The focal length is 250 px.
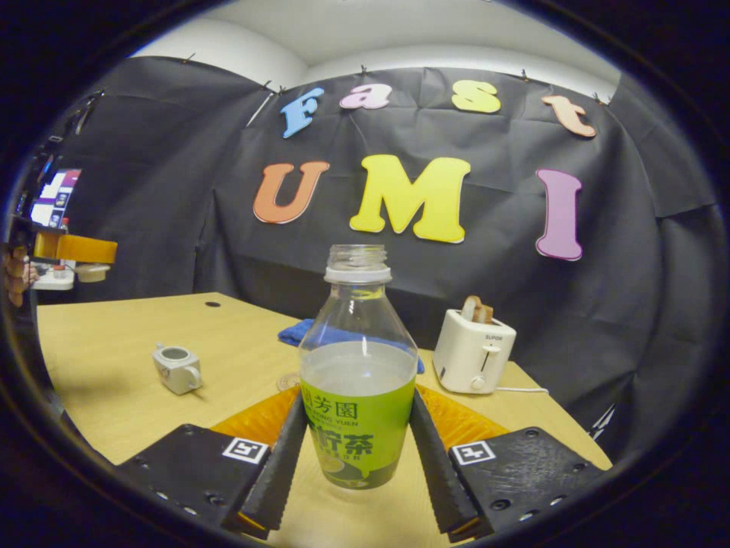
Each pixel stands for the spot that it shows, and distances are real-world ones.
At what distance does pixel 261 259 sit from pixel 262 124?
3.010 feet

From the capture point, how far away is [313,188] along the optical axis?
86.1 cm

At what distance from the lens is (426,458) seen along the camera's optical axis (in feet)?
0.245

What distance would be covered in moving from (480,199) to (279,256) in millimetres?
718

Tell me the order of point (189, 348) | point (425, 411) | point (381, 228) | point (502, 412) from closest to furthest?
point (425, 411) < point (502, 412) < point (189, 348) < point (381, 228)

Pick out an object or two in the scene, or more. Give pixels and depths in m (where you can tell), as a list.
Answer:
- teapot [178,367]: 0.243 m
- uncapped water bottle [358,380]

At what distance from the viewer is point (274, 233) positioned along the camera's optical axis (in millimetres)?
896

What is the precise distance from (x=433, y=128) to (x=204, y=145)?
112.8 cm

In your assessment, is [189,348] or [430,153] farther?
[430,153]

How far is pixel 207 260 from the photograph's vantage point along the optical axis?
1015 millimetres

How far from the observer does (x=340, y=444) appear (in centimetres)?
9.8

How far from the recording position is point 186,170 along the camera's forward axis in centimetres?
88.1

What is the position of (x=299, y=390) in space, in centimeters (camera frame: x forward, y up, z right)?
(12.7, -7.9, -3.9)

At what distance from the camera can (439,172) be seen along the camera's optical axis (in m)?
0.680

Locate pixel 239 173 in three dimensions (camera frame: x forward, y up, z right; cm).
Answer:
(100.9, 57.6, -62.3)

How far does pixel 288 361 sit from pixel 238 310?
0.432 metres

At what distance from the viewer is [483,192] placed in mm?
620

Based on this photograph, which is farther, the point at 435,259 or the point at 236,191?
the point at 236,191
